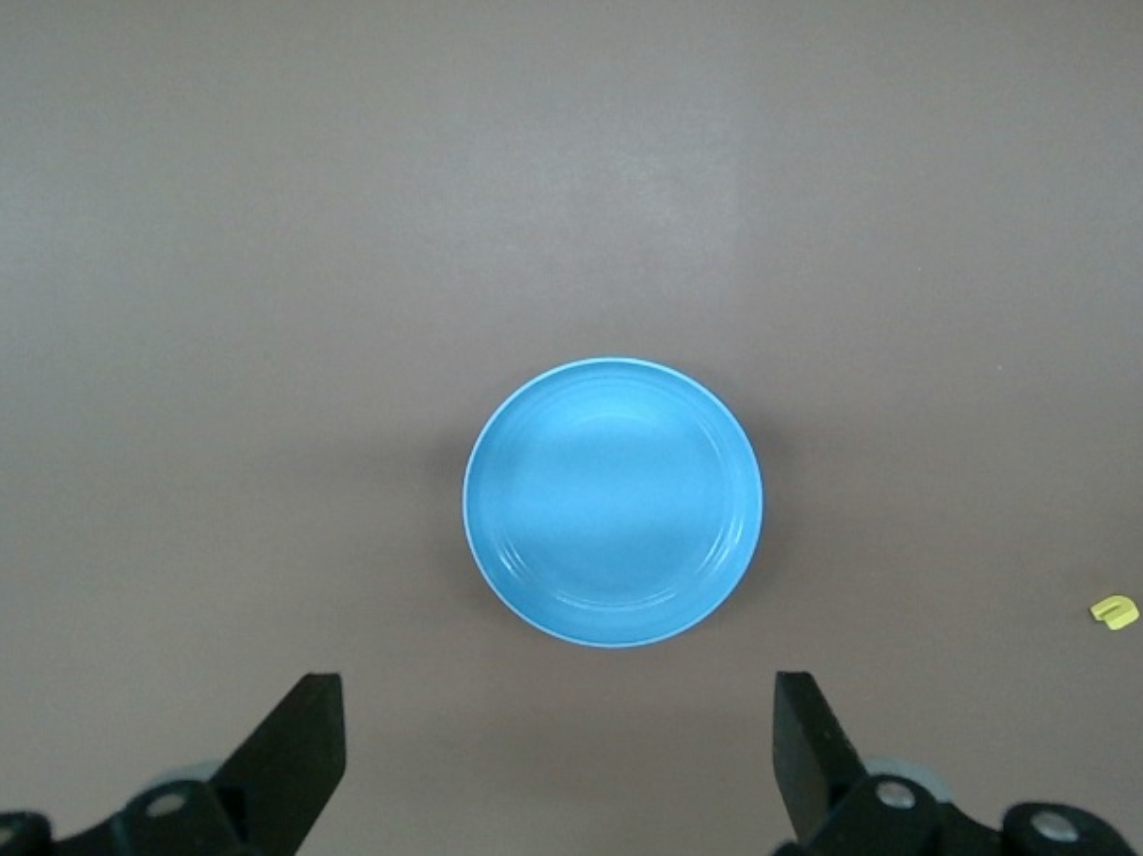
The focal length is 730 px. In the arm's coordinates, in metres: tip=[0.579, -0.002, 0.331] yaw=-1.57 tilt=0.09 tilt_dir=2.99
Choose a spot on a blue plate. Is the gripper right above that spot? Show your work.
Blue plate: pixel (612, 483)
Where the gripper would land: (599, 416)
Error right in the image ≈ 0.008 m
Error up in the image ≈ -0.047 m
Image right, in the arm's axes = (cos(yaw), sin(yaw)) = (cos(-1.57), sin(-1.57)) = (0.001, -1.000)
Image up, in the arm's axes = (-sin(yaw), cos(yaw)) = (1.000, 0.001)
Move = error right * image right + error up * image up = 0.008 * (0.001, -1.000) + (-0.047) * (1.000, 0.001) = (-0.047, -0.008) m
New position = tip + move = (0.579, -0.002) + (-0.047, -0.008) = (0.532, -0.010) m
Length of the move = sqrt((-0.047)^2 + (-0.008)^2) = 0.048 m
Lined up (within 0.02 m)? 0.048 >= 0.02, so no
